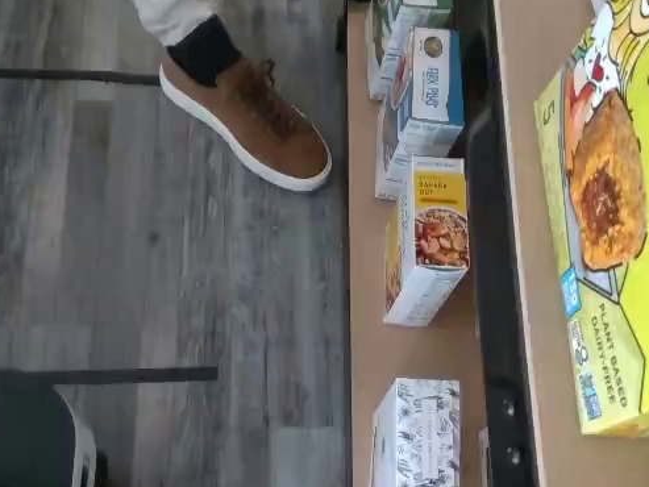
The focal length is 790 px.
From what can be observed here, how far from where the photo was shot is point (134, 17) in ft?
3.95

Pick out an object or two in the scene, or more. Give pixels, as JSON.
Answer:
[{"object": "lime-green Apple Pie box", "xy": [644, 216]}]

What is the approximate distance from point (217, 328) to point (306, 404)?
0.506 ft

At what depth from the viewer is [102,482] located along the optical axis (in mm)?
970

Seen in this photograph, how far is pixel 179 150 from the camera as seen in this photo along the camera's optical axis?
112.6cm

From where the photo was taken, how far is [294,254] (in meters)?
1.08

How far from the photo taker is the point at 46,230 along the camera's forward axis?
1080 mm

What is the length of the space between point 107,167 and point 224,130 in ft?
0.59

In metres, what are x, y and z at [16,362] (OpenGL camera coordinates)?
(-0.398, -0.154, -1.020)

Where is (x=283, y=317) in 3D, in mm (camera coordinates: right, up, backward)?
(-54, -99, -1047)

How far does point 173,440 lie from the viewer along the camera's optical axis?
3.249 feet

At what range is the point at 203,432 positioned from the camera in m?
0.99

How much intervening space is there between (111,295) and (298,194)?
0.946 feet

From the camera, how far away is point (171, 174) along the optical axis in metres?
1.11

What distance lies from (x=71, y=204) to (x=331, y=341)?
0.40 meters
